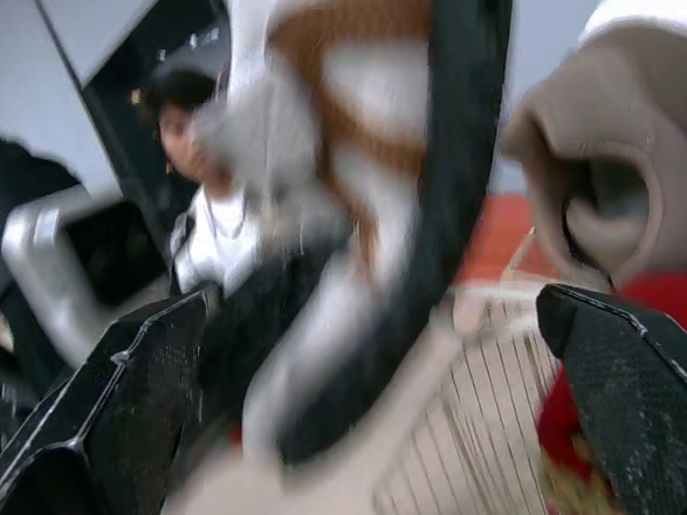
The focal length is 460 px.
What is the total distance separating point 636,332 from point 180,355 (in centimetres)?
7.8

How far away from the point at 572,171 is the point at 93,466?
22.9cm

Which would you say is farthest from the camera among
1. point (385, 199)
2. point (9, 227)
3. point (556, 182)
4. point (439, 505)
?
point (439, 505)

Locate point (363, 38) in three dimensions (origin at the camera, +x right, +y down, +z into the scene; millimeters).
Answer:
(4, -42, 88)

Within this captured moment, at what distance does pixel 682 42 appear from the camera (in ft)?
0.563

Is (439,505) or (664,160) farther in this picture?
(439,505)

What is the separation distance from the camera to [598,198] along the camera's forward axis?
0.703 feet

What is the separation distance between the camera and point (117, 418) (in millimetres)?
62

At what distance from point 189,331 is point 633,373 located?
7.8 centimetres

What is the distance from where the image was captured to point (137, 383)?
0.068 meters

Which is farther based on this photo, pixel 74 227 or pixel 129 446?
pixel 74 227

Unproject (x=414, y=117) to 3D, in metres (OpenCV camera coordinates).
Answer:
(0.013, -0.026, 0.086)

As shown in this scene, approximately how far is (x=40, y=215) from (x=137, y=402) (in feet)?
0.409

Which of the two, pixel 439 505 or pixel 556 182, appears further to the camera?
pixel 439 505

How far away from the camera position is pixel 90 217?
6.65 inches

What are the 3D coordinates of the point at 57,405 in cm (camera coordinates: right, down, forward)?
(-3.8, 2.0, 6.0)

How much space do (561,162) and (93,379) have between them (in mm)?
219

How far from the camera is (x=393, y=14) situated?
0.275 ft

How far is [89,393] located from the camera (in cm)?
6.1

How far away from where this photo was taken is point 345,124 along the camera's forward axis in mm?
97

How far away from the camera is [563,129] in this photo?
18.4cm

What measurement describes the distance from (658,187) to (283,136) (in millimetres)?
151

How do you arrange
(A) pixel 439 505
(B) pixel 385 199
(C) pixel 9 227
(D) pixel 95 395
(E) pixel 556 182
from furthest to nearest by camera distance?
(A) pixel 439 505
(E) pixel 556 182
(C) pixel 9 227
(B) pixel 385 199
(D) pixel 95 395
